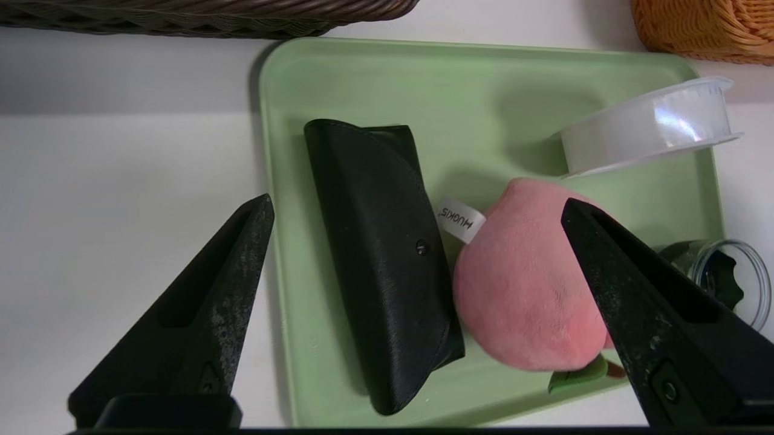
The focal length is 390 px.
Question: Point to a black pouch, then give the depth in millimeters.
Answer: x=381, y=259, 223 millimetres

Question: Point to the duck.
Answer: duck not found

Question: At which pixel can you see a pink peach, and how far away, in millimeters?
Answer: x=526, y=295, 203 millimetres

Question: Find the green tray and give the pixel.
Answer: x=483, y=91

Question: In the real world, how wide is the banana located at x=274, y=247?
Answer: not in this picture

